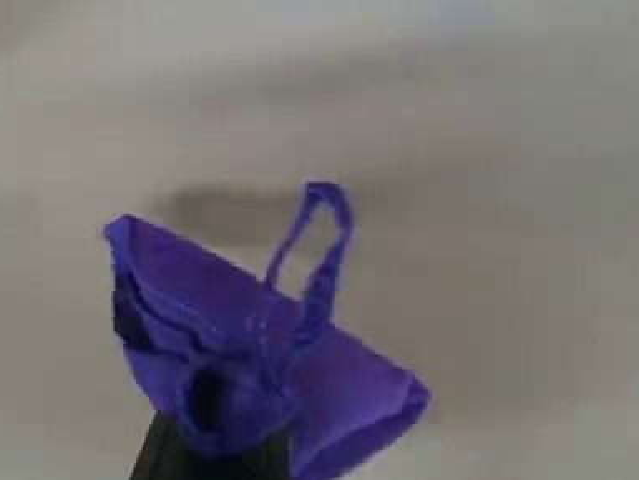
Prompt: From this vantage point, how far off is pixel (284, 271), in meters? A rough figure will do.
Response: Maybe 0.49 meters.

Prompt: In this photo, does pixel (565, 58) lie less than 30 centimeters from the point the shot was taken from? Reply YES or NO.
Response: NO

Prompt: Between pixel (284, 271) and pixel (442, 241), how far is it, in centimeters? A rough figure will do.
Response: Roughly 12 centimeters in a straight line.

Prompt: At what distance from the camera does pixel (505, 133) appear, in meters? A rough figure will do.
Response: 0.46 meters from the camera.

